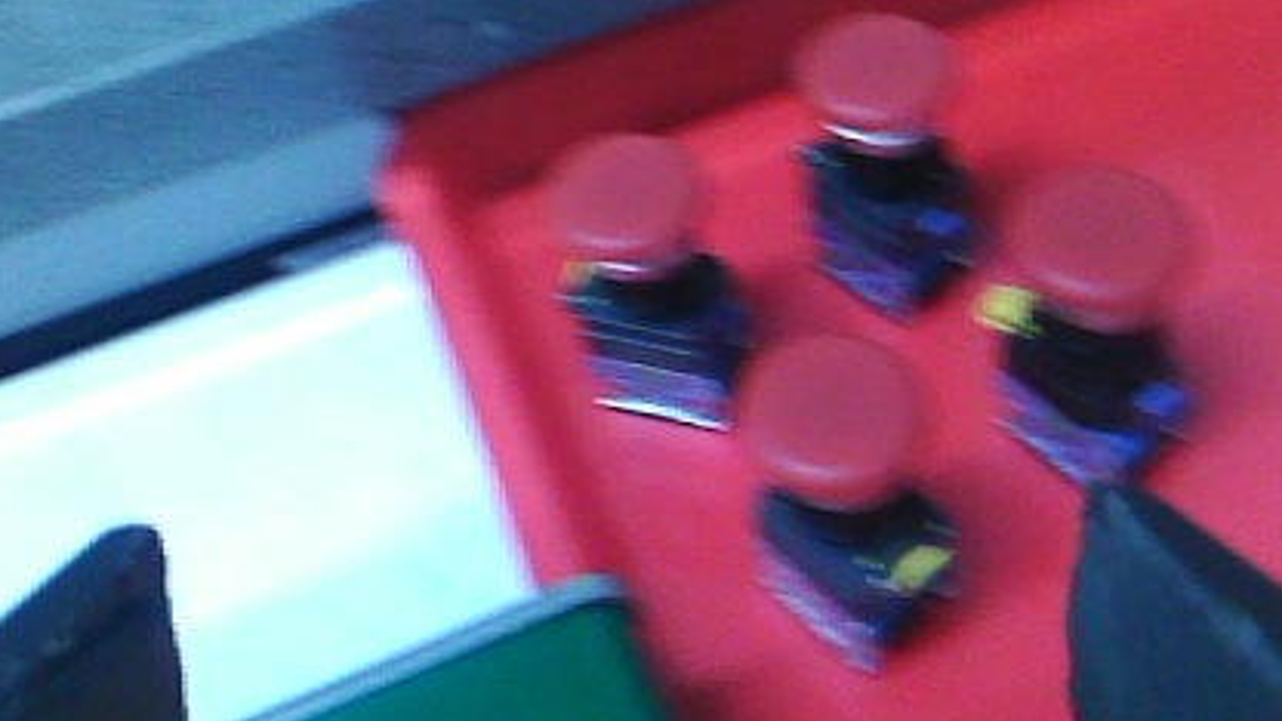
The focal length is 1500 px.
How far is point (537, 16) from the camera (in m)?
0.403
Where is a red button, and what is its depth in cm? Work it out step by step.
Location: (833, 405)
Edge pixels: (751, 376), (913, 458)
Apparent size = sqrt((913 - 751)^2 + (458 - 376)^2) = 182 px
Real size: about 3.6 cm
Distance = focal length * real size / apparent size = 1500 * 3.6 / 182 = 29.7 cm
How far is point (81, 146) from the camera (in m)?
0.382
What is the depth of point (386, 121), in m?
0.413
